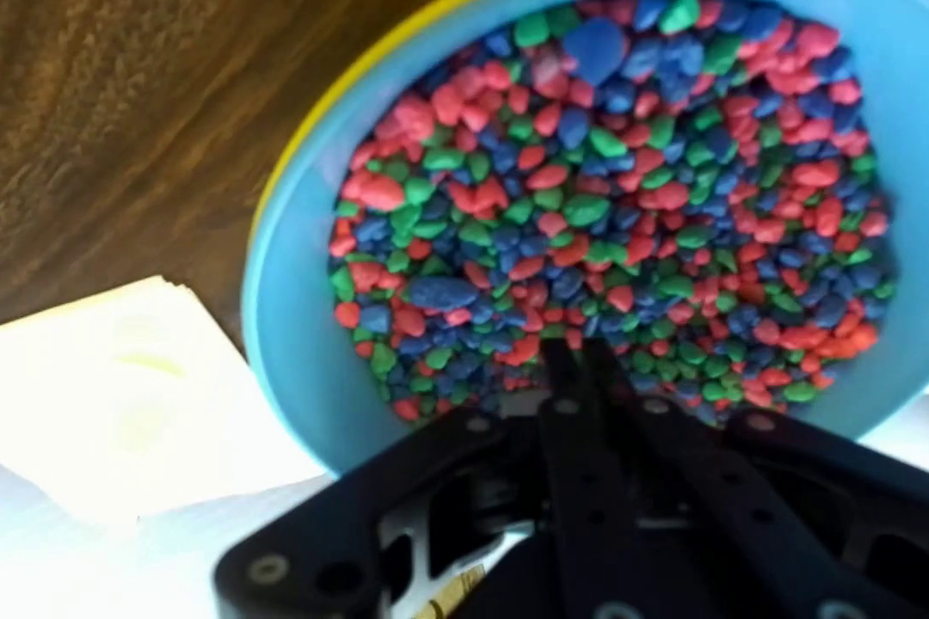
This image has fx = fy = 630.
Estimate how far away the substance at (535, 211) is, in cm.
15.8
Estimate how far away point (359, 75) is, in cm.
10.6
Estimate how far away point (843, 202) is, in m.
0.16
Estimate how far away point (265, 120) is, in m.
0.18
